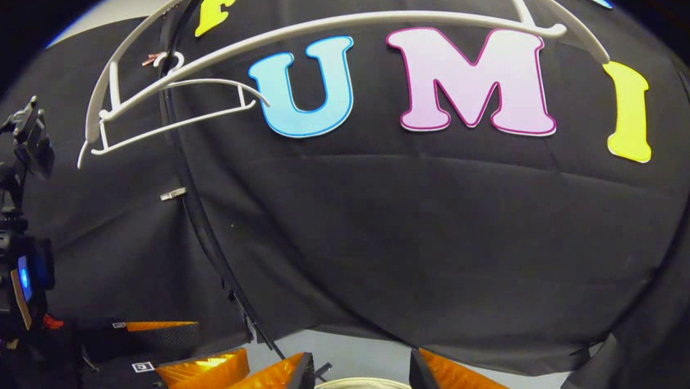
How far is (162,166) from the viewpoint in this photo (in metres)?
0.770

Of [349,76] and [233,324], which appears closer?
[349,76]

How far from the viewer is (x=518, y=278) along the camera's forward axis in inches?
18.89

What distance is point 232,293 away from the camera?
94.8 cm

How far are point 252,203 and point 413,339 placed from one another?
74.6 centimetres

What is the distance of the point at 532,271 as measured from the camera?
0.459 metres

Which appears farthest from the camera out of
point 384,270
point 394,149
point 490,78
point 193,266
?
point 193,266

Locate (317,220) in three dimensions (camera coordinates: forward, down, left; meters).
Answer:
(0.714, 0.081, 0.076)

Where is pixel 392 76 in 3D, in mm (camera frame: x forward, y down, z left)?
(513, -298, -97)

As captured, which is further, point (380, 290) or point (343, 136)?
point (380, 290)

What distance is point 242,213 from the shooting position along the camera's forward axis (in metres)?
0.895

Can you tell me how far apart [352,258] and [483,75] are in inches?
24.09

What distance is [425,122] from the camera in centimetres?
50.4

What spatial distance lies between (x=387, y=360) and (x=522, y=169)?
2.493 feet

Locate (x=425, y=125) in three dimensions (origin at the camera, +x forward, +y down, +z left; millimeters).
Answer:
(506, -167, -163)

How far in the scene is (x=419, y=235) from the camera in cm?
58.5

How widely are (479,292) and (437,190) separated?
0.309 m

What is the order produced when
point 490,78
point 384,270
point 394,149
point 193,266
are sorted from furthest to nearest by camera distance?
point 193,266 → point 384,270 → point 394,149 → point 490,78

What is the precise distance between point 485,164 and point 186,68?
20.08 inches

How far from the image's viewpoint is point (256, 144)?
2.429ft

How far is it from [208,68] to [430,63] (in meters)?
0.697

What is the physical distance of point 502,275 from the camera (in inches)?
19.76
